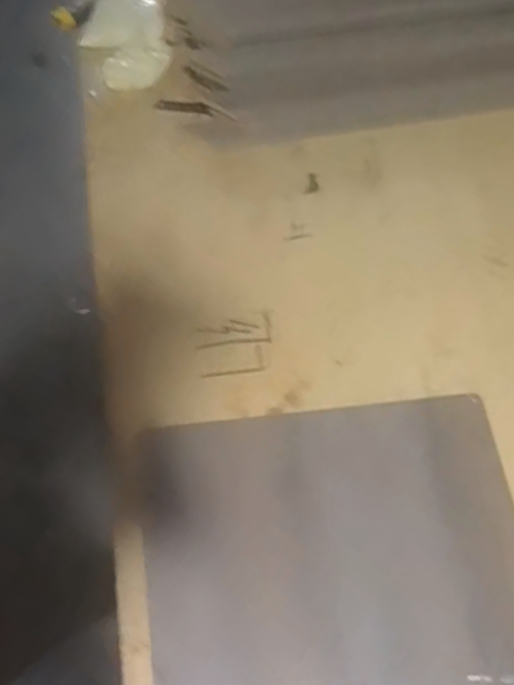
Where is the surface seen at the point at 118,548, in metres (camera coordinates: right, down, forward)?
(-0.135, 0.201, 0.591)

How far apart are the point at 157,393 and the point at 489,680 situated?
415 mm

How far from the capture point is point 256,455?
0.632m

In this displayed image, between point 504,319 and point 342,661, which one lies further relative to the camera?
point 504,319

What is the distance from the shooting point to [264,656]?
1.825ft

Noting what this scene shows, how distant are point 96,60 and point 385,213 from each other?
17.55 inches

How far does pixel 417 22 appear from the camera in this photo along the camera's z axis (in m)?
0.836

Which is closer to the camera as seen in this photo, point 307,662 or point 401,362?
point 307,662

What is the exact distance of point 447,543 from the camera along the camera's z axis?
1.978 ft

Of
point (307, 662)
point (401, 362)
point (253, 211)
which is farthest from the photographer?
point (253, 211)

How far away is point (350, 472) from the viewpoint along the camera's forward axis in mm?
623

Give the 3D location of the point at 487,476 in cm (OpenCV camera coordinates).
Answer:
(23.5, 13.8, 64.9)

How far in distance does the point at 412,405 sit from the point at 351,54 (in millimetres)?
461

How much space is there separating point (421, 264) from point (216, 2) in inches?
16.93

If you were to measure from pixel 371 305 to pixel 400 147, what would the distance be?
22.7cm

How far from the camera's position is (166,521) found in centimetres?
60.9

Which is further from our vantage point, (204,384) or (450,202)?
(450,202)

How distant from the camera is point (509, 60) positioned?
0.851m

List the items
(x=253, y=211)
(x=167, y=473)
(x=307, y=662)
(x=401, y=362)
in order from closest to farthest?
1. (x=307, y=662)
2. (x=167, y=473)
3. (x=401, y=362)
4. (x=253, y=211)

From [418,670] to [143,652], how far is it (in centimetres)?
25.0

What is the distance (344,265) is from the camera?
0.761 meters

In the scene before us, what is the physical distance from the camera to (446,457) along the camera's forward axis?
65.0 cm

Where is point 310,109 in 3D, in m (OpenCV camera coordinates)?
(0.068, -0.302, 0.830)
